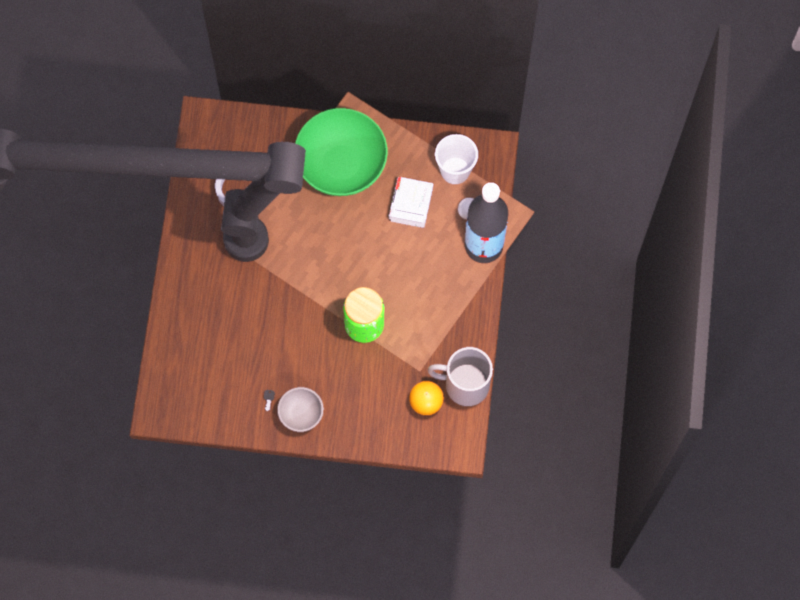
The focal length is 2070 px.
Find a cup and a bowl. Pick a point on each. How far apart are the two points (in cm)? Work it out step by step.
Cup: pixel (456, 158), depth ≈ 408.2 cm
Bowl: pixel (342, 152), depth ≈ 408.5 cm
Difference in the image plane ≈ 22.5 cm
Depth difference = 408.5 − 408.2 = 0.3 cm
Distance = √(difference in the image plane² + depth difference²) = √(22.5² + 0.3²) = 22.5 cm
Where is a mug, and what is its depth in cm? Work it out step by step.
Position in the image: (466, 376)
Opposite edges: (447, 391), (487, 356)
Apparent size = √((487 − 447)² + (391 − 356)²) = 53 px
Real size ≈ 9.9 cm
Depth = focal length × real size ÷ apparent size = 2070 × 9.9 ÷ 53 = 386.7 cm
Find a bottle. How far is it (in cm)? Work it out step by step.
Position in the image: (486, 226)
Opposite edges: (467, 220), (506, 226)
Apparent size = √((506 − 467)² + (226 − 220)²) = 39 px
Real size ≈ 7.3 cm
Depth = focal length × real size ÷ apparent size = 2070 × 7.3 ÷ 39 = 387.5 cm
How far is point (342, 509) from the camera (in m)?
4.609
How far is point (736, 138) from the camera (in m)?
4.880
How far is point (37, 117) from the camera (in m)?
4.890
